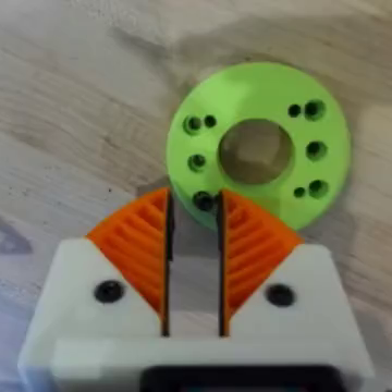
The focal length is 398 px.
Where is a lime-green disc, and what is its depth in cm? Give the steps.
Pixel: (270, 91)
Edge pixels: (167, 144), (351, 146)
Apparent span = √((351 − 167)² + (146 − 144)²) = 184 px
Real span ≈ 9.0 cm
Depth = focal length × real span ÷ apparent span = 398 × 9.0 ÷ 184 = 19.5 cm
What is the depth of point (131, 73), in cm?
21.5
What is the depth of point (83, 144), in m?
0.227
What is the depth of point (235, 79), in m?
0.191
